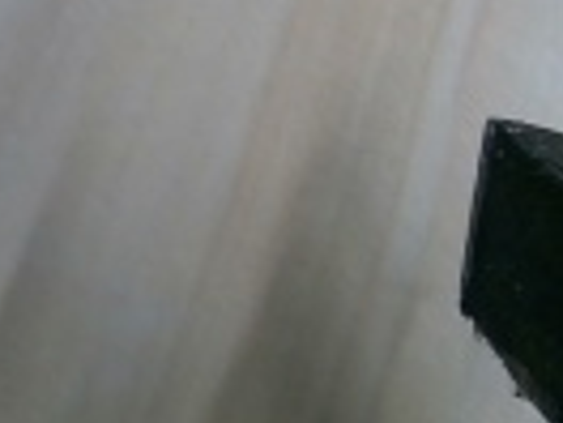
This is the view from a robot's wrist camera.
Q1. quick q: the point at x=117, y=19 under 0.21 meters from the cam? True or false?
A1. true

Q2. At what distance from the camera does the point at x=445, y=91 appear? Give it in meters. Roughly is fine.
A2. 0.14 meters

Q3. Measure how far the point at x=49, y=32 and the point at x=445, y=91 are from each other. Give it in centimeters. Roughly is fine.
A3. 6 centimeters

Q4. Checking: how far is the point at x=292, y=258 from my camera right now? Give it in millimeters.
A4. 133 millimeters

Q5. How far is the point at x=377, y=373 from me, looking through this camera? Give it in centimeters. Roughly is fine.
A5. 13 centimeters

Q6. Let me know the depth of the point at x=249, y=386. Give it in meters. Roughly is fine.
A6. 0.13 meters

